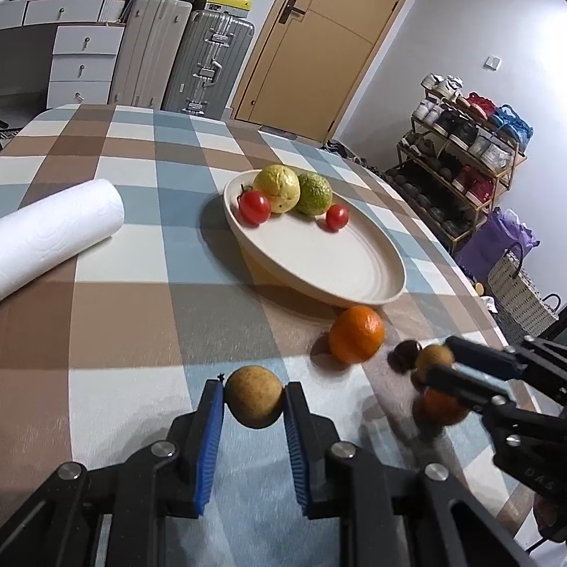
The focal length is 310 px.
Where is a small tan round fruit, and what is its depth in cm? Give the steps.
Pixel: (253, 402)
Edge pixels: (253, 365), (253, 429)
Size in the image = 429 - 365 = 64 px
Physical size ≈ 2.6 cm
Depth = focal length * physical size / size in the image = 310 * 2.6 / 64 = 12.6 cm
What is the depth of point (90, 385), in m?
0.144
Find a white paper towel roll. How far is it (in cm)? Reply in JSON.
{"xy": [37, 245], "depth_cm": 14.9}
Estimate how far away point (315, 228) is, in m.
0.324
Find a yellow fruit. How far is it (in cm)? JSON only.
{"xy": [277, 188], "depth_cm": 28.0}
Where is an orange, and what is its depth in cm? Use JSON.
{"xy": [356, 334], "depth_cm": 19.2}
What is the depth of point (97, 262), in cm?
19.6
